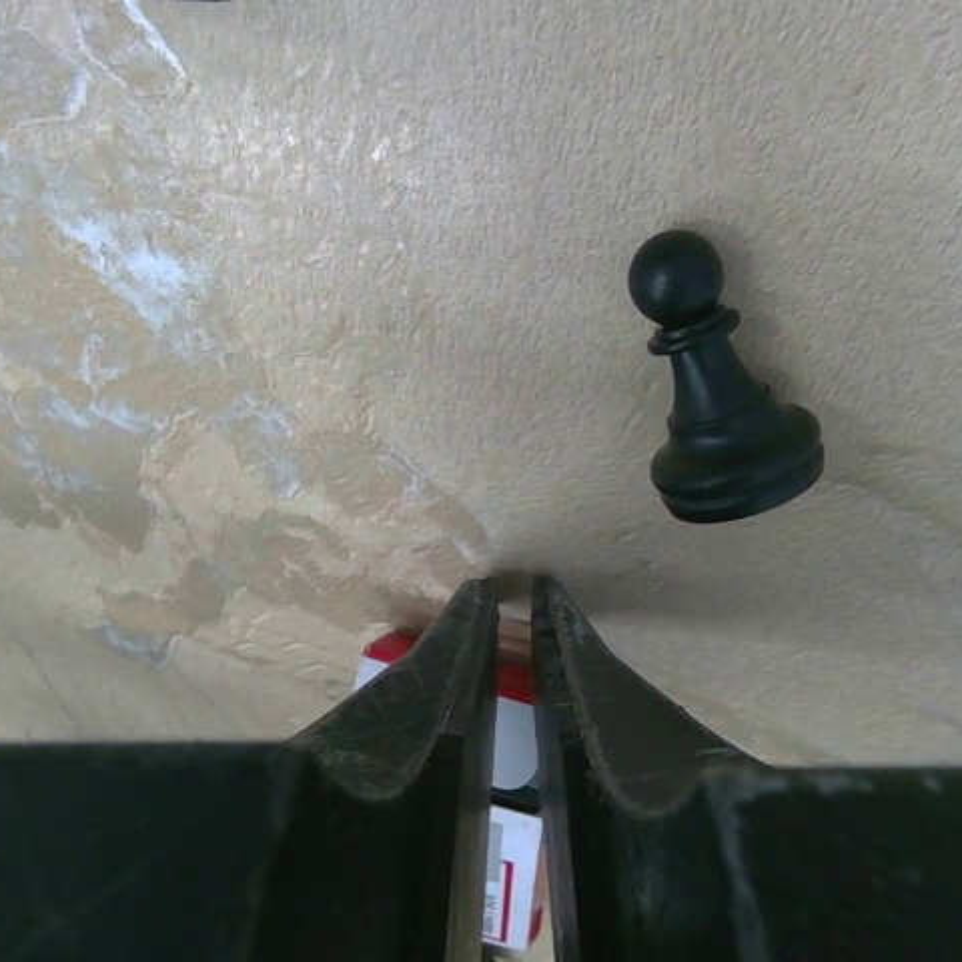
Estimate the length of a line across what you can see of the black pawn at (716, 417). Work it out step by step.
Actual size ≈ 3.2 cm
Opposite edges: (632, 263), (766, 509)
Size in the image = sqrt((766 - 632)^2 + (509 - 263)^2) = 280 px
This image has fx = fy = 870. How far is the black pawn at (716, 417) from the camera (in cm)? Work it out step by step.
Depth = focal length * actual size / size in the image = 870 * 3.2 / 280 = 9.9 cm
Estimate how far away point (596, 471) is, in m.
0.130
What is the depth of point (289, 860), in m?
0.036
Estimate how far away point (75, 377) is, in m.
0.147
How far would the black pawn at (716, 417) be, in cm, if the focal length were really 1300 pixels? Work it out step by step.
Depth = focal length * actual size / size in the image = 1300 * 3.2 / 280 = 14.9 cm
